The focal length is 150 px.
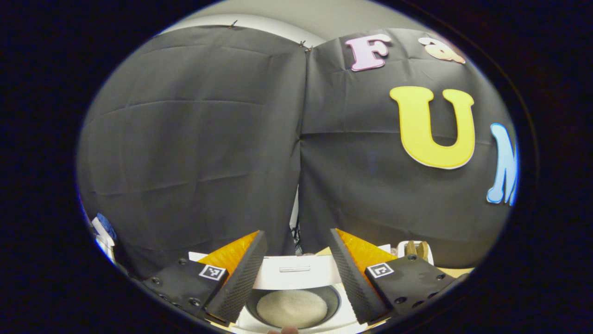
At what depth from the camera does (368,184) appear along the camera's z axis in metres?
0.484

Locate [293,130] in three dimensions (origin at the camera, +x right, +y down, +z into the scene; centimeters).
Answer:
(-1.3, -19.7, 63.7)

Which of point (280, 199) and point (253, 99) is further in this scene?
point (280, 199)

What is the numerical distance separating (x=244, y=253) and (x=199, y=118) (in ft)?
1.803

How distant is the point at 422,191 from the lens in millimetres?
329

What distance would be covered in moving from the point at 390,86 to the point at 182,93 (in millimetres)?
743

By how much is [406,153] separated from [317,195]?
1.497ft

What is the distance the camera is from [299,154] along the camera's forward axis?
74.5 cm

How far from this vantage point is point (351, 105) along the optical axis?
1.610ft

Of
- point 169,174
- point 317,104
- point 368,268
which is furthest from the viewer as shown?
point 317,104

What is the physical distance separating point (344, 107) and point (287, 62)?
1.365ft

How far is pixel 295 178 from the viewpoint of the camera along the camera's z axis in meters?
0.696

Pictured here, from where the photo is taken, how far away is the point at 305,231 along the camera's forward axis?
0.792 metres

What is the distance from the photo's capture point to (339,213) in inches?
23.61

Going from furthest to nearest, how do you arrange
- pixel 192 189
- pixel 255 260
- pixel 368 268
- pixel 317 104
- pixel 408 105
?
1. pixel 317 104
2. pixel 192 189
3. pixel 408 105
4. pixel 255 260
5. pixel 368 268

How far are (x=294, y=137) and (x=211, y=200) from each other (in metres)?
0.468

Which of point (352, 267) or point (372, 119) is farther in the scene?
point (372, 119)

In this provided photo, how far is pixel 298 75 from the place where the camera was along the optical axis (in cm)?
60.2

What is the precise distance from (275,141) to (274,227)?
0.453 m

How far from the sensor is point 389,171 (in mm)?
418

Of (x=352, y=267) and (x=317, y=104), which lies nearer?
(x=352, y=267)

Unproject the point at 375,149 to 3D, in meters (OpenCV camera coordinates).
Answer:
(0.272, -0.078, 0.448)

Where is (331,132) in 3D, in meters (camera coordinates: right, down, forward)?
(0.149, -0.173, 0.584)
